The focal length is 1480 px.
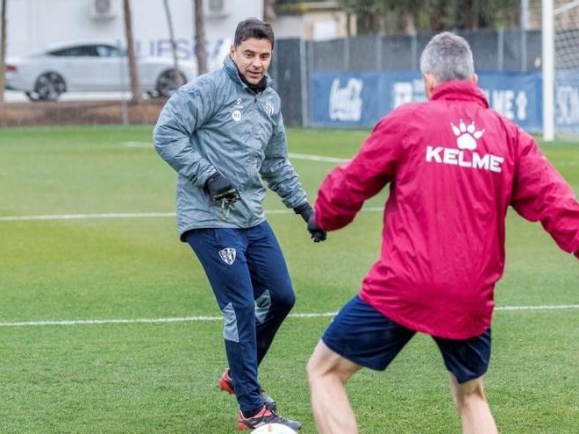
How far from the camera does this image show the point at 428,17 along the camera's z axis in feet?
166

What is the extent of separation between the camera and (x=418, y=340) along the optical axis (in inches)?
366

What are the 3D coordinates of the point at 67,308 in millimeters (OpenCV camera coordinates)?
(-1609, 660, 10742)

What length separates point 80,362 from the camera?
8.69 meters

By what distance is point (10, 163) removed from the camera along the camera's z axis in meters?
26.8

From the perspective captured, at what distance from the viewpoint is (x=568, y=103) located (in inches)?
1178

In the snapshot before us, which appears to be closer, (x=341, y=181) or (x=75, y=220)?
(x=341, y=181)

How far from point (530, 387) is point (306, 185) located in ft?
44.2

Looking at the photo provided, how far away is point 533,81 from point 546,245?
18538 mm

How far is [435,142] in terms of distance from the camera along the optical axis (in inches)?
207

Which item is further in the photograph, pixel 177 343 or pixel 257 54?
pixel 177 343

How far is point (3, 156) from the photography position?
1144 inches

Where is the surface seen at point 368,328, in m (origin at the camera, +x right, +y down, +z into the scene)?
(0.29, 0.41, 5.45)

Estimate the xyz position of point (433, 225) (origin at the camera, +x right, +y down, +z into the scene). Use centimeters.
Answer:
(51, 3, 527)

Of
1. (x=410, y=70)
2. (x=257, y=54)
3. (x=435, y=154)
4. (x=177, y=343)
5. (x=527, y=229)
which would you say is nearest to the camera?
(x=435, y=154)

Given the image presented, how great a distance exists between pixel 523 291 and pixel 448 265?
6.20 meters

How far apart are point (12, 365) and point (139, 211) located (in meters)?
9.60

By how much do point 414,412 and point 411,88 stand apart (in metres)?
29.0

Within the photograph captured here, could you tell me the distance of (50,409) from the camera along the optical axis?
295 inches

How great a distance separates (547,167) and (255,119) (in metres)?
2.11

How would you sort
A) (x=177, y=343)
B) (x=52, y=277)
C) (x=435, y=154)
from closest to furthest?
(x=435, y=154)
(x=177, y=343)
(x=52, y=277)

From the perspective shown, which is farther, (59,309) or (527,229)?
(527,229)

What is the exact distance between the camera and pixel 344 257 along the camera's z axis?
1366 cm
